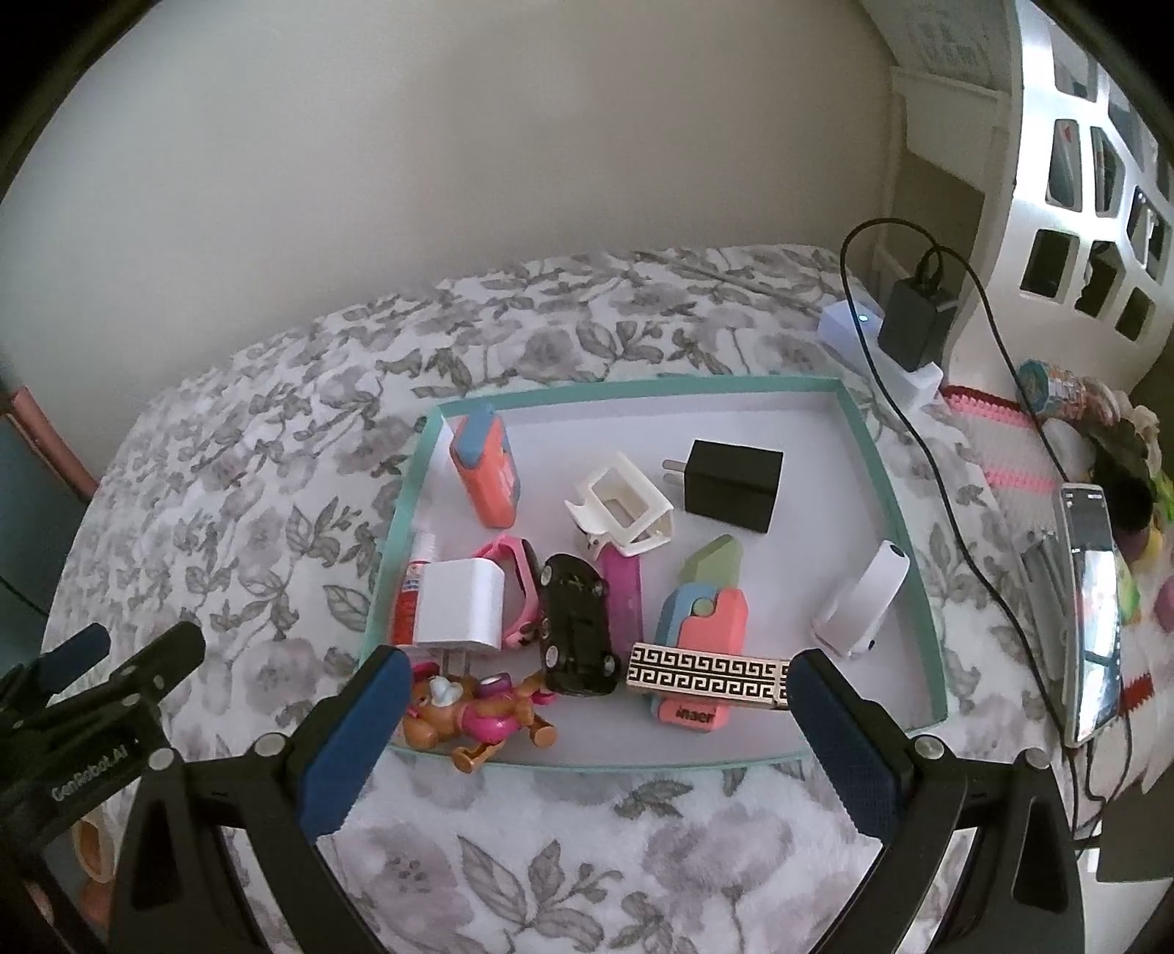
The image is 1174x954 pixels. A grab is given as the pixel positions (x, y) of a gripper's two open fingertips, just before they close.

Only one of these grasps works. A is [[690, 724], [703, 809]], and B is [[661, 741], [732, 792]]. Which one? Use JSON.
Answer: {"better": "A", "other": "slips"}

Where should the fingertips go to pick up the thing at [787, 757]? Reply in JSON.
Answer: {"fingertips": [[697, 742], [698, 793]]}

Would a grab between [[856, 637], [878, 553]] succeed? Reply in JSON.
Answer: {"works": false, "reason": "finger_hits_object"}

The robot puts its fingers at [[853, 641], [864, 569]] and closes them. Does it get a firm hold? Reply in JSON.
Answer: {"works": false, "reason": "too_narrow"}

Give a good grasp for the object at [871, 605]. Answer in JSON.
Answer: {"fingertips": [[829, 580], [889, 626]]}

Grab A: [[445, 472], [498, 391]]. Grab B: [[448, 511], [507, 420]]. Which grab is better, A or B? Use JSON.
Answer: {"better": "B", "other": "slips"}

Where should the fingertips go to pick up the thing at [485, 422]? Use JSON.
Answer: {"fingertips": [[446, 467], [541, 470]]}

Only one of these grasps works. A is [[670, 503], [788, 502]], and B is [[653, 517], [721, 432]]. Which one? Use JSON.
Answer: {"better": "A", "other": "blocked"}

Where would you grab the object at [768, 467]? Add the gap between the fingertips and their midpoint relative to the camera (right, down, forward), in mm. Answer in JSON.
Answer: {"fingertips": [[674, 480], [785, 511]], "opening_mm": 67, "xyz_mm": [77, -13, 251]}

